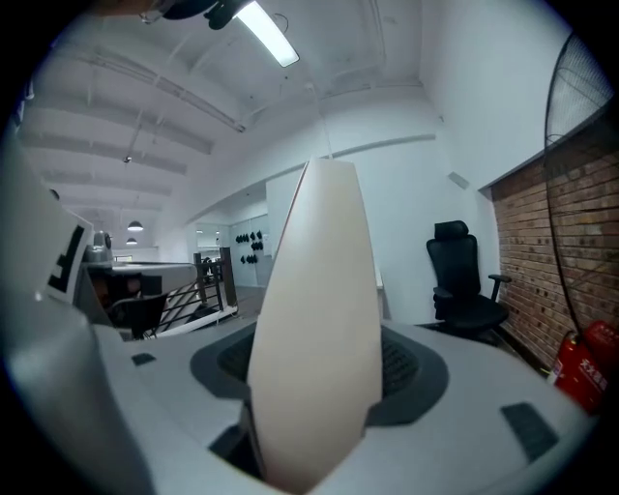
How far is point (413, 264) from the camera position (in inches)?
50.43

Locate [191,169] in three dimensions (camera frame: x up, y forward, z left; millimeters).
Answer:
(2114, 3031, 3301)

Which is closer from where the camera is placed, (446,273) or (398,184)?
(446,273)

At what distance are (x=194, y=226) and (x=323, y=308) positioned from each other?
554.9 cm

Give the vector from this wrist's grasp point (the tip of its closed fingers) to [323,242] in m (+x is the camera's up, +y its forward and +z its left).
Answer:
(0.057, 0.005, -0.015)

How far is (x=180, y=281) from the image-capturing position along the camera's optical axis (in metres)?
0.119

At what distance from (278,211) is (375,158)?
136.1 centimetres

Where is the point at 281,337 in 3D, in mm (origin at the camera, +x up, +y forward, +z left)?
(-53, 76, 18)

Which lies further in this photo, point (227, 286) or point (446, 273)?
point (227, 286)

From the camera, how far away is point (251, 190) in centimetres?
222.3

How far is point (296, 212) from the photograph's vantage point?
0.124m

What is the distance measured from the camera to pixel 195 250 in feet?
13.241

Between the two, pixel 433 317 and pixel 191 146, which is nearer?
pixel 433 317

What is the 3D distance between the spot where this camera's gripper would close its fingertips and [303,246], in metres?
0.054

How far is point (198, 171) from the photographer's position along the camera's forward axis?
284.6 centimetres

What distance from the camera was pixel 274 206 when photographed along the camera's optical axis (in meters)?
1.927

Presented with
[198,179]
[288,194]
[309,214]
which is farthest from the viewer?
[198,179]

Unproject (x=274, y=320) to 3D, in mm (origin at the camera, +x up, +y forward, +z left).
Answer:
(-45, 82, 24)

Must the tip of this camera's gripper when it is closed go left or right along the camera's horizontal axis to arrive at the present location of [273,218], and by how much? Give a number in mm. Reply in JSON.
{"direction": "left", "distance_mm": 539}

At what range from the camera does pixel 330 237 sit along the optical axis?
0.372ft

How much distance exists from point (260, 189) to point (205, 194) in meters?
1.545

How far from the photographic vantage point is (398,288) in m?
1.342

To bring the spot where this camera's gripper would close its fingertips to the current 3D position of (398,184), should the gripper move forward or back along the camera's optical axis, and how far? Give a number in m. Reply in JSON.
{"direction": "forward", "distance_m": 1.203}

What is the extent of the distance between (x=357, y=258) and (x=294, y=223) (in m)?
0.057

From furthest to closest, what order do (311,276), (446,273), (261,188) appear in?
(261,188), (446,273), (311,276)

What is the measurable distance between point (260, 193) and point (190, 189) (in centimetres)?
208.2

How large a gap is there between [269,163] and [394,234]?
6.180 feet
